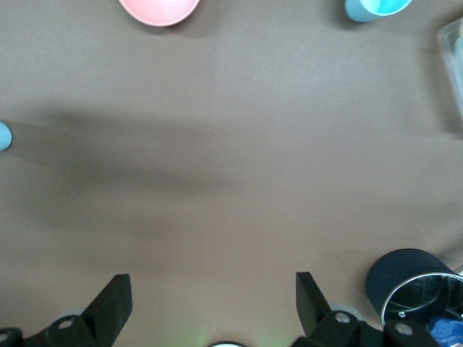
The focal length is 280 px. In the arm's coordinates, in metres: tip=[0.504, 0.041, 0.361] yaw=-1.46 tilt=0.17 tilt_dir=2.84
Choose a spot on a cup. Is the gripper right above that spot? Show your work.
Cup: at (362, 11)
Spot straight below the gripper: (239, 153)
Error right in the image ≈ 0.181 m
Error up in the image ≈ 0.218 m
Image right, in the arm's axes = (cos(yaw), sin(yaw)) = (cos(-1.46), sin(-1.46)) = (0.111, -0.994)
Image up, in the arm's axes = (-sin(yaw), cos(yaw)) = (0.994, 0.111)
Move = error right × image right + error up × image up = 0.181 × (0.111, -0.994) + 0.218 × (0.994, 0.111) = (0.237, -0.156) m
Goal = tip + move = (0.504, 0.041) + (0.237, -0.156) = (0.741, -0.115) m
Length of the move = √(0.237² + (-0.156)²) = 0.284 m
Lined up (within 0.02 m)? 0.284 ≥ 0.02, so no
